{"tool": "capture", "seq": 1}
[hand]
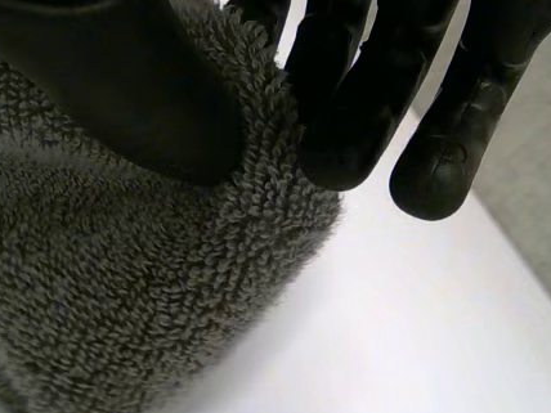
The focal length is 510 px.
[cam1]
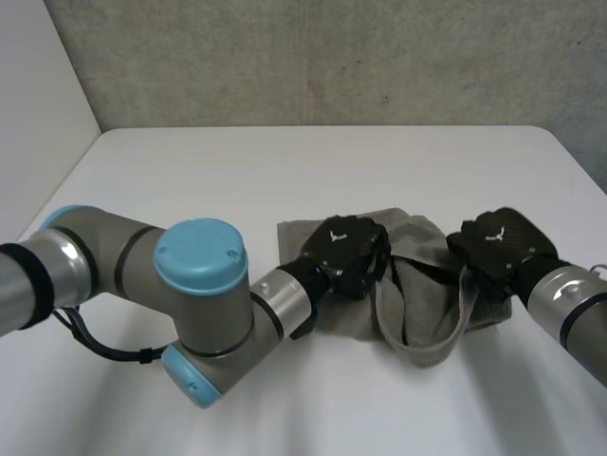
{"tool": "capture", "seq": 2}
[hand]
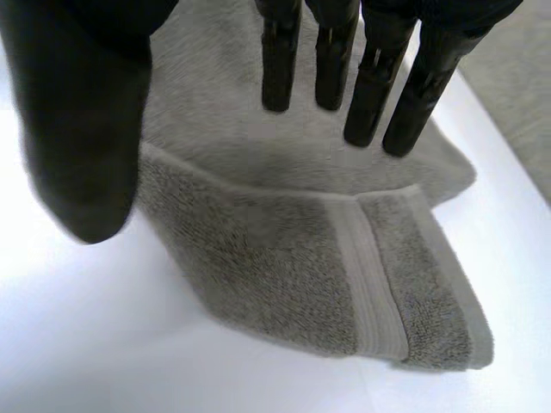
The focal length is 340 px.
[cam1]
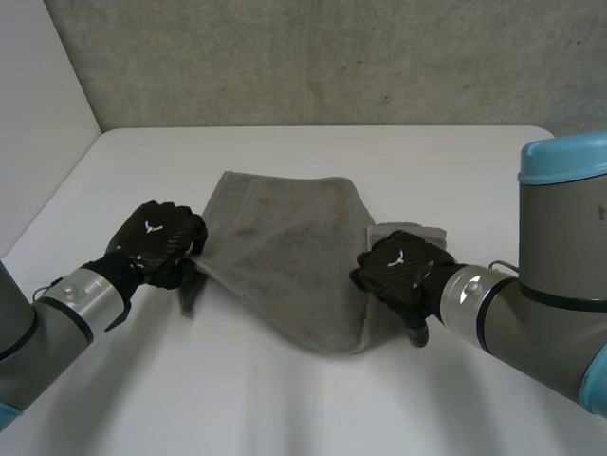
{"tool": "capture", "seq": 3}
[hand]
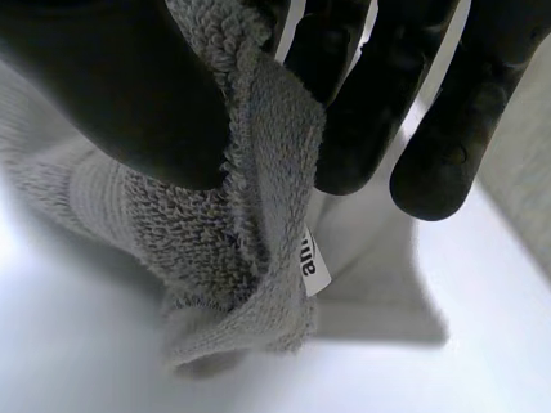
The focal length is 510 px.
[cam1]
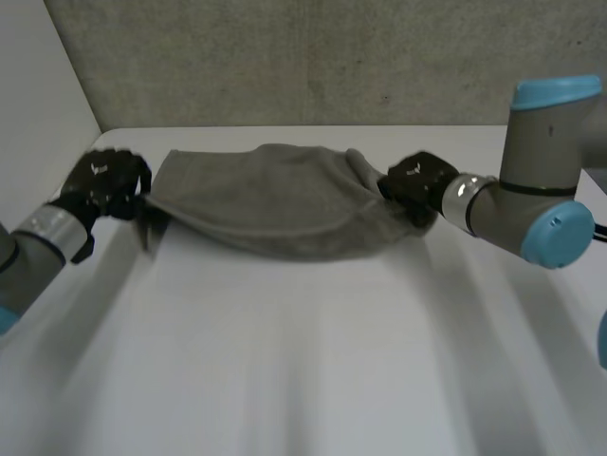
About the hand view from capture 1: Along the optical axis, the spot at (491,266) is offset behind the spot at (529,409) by 0.155m.
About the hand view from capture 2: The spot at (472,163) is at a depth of 0.511m.
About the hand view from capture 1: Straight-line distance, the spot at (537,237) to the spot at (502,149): 0.121m.
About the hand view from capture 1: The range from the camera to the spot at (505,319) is 0.512m.
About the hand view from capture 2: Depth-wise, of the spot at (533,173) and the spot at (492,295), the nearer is the spot at (492,295).
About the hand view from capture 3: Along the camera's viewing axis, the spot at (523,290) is 0.475m out.
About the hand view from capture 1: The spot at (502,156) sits 0.657m from the camera.
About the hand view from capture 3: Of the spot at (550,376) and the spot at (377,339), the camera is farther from the spot at (550,376).
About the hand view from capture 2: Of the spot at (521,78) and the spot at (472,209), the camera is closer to the spot at (472,209).
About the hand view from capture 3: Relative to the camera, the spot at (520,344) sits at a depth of 0.417m.
